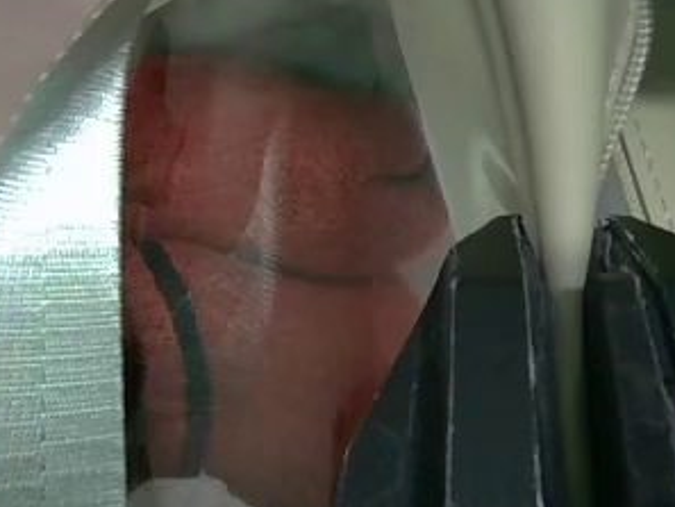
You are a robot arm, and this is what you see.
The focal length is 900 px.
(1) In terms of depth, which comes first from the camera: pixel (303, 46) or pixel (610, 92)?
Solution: Pixel (610, 92).
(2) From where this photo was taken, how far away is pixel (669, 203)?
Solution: Roughly 11.3 cm from the viewpoint.
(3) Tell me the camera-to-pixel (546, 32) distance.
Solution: Close to 9.1 cm.
